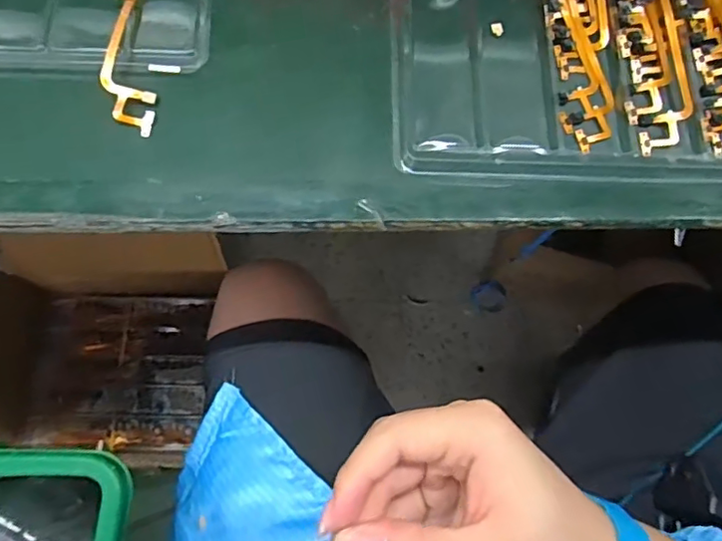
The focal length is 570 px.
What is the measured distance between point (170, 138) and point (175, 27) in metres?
0.074

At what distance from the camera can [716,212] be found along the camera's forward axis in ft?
1.030

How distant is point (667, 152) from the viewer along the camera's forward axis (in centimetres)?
32.0

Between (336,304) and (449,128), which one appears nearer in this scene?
(449,128)

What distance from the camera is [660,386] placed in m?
0.555

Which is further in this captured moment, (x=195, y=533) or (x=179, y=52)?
(x=195, y=533)

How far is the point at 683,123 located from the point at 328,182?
0.208 meters

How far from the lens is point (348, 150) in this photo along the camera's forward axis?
309 millimetres

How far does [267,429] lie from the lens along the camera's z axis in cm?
44.9

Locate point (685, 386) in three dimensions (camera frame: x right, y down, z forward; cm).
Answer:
(30.9, 10.7, 54.5)

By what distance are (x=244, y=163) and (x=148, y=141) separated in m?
0.055

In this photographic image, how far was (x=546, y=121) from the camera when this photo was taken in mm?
320

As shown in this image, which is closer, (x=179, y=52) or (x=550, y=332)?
(x=179, y=52)

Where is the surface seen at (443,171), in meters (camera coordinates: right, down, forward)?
(0.046, -0.056, 0.311)

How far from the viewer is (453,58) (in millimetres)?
327

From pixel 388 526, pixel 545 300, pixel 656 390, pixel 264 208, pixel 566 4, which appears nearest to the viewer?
pixel 388 526

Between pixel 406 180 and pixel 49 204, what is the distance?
0.188 m

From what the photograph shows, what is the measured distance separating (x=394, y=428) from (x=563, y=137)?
193mm

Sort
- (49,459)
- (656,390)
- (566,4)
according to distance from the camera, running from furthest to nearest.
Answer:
(656,390) → (49,459) → (566,4)

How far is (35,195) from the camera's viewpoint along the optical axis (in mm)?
298

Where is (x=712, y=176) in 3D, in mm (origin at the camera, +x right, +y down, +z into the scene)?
(202, -55, 317)

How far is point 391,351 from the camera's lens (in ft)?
3.262

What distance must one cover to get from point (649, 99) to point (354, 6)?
18.6 centimetres
